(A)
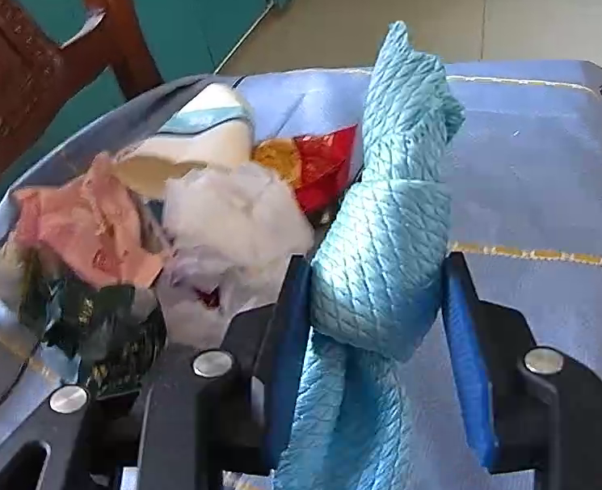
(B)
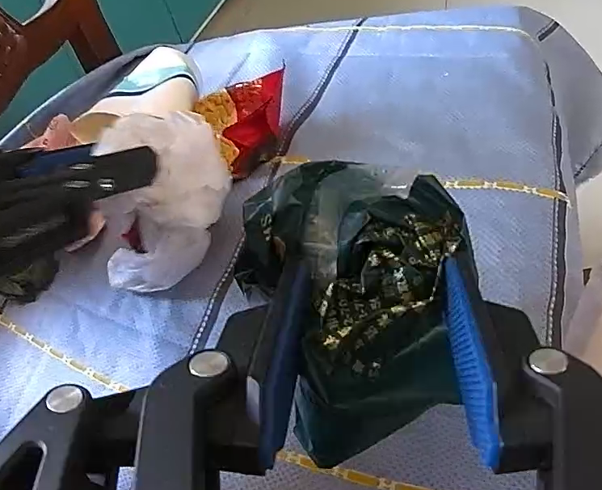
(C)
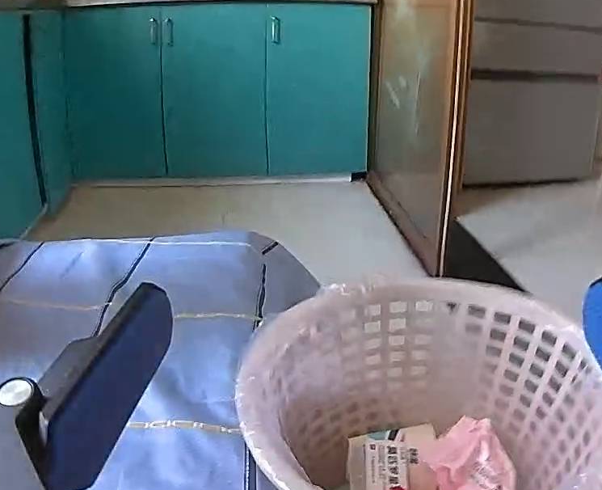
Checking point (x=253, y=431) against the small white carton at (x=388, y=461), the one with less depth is point (x=253, y=431).
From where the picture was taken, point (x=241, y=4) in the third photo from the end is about 128.4 centimetres away.
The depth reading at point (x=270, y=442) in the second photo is 7.5 centimetres.
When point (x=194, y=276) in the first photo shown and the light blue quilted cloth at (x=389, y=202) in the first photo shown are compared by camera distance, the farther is point (x=194, y=276) in the first photo shown.
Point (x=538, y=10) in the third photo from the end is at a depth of 119.4 centimetres.
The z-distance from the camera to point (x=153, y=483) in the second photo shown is 6.0 centimetres.
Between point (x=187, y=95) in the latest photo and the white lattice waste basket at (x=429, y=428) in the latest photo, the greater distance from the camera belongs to point (x=187, y=95) in the latest photo.
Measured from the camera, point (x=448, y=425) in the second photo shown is 18.0 centimetres away.
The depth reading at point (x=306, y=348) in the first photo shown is 10.7 centimetres.
